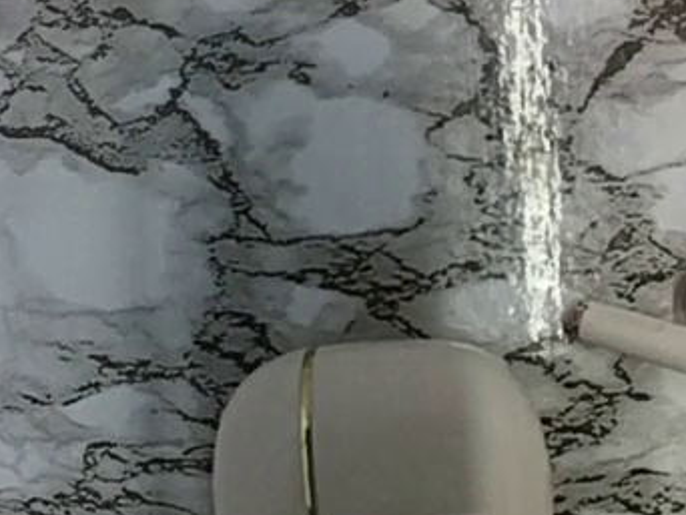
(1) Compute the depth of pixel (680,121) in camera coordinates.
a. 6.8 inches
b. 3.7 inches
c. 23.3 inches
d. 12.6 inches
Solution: b
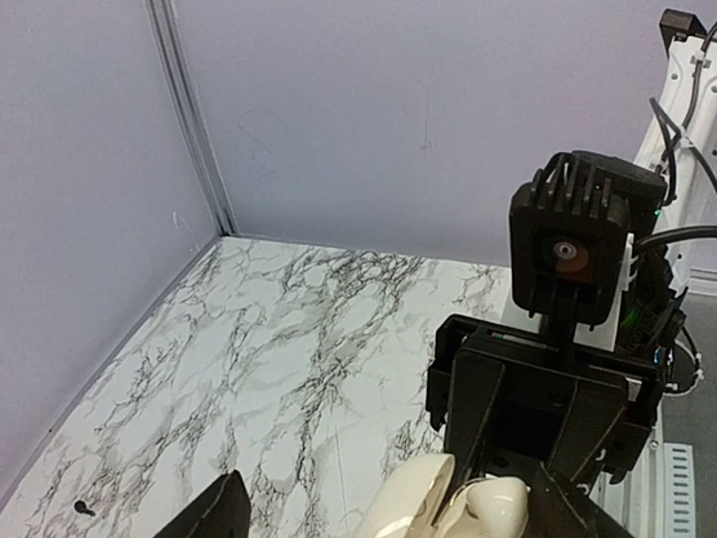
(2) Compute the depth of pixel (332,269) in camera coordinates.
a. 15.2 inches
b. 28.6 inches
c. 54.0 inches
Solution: b
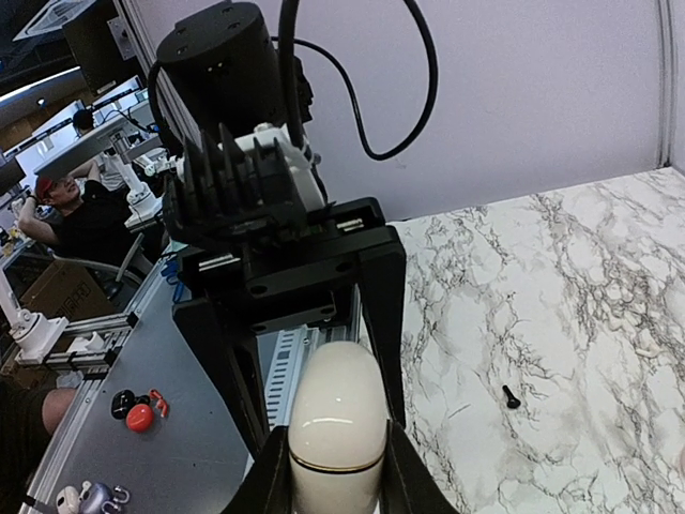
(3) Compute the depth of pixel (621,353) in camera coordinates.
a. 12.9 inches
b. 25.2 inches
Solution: a
